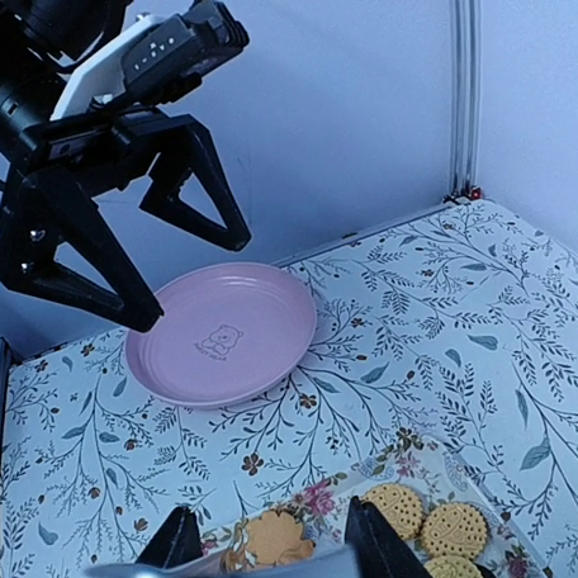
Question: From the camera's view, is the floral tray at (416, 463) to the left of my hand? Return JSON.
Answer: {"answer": false}

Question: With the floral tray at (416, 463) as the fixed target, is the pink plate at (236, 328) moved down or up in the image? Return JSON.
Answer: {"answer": "down"}

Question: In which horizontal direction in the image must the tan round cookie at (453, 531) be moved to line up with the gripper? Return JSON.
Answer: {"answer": "left"}

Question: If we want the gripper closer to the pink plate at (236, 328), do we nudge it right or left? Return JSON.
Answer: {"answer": "left"}

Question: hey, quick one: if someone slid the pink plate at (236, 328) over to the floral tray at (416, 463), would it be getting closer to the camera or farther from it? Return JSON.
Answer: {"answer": "closer"}

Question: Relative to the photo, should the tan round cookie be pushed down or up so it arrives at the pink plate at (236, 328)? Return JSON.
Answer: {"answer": "up"}

